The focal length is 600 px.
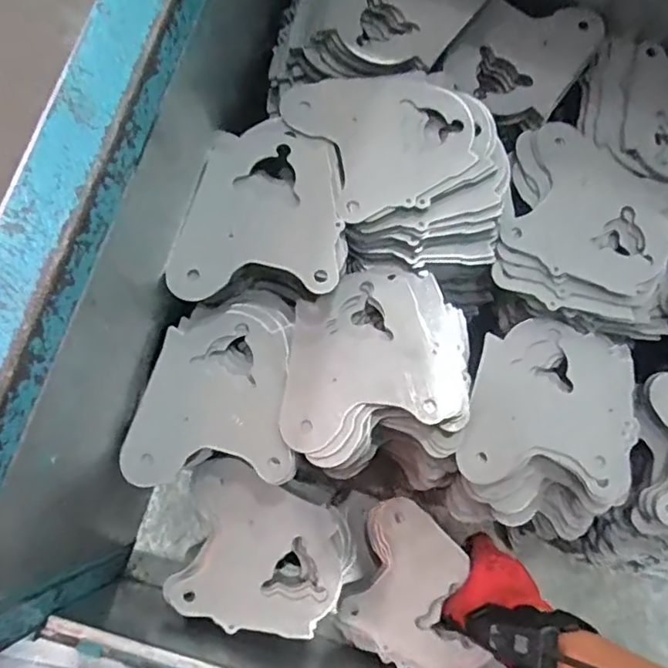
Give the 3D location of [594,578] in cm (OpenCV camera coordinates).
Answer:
(29.4, 27.5, 68.1)

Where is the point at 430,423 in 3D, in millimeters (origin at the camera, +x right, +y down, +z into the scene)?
(78, 72, 483)

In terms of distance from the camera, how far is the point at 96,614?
60.5 centimetres

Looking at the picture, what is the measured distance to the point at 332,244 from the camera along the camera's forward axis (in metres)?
0.48

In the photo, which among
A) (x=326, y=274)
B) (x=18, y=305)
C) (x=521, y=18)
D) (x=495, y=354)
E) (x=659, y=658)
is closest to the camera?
(x=18, y=305)

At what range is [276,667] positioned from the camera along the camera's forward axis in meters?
0.59

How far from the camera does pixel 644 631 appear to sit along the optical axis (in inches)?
26.57

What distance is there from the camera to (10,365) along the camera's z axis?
0.979 ft

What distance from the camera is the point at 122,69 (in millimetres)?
345

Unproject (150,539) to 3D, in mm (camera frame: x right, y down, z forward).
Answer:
(-200, 224, 659)

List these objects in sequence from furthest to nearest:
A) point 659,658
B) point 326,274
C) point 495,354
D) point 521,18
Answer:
point 659,658
point 521,18
point 495,354
point 326,274

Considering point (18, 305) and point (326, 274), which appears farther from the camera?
point (326, 274)

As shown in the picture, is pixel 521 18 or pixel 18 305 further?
pixel 521 18

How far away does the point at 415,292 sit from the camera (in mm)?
519

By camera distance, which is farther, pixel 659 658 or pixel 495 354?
pixel 659 658

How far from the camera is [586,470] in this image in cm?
50.6

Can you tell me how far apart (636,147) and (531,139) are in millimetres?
106

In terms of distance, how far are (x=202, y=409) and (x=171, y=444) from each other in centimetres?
3.7

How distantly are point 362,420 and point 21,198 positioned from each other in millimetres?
289

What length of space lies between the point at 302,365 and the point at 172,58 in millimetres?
245

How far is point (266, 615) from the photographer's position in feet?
1.69

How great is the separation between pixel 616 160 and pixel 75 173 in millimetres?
485

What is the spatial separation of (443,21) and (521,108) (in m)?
0.11
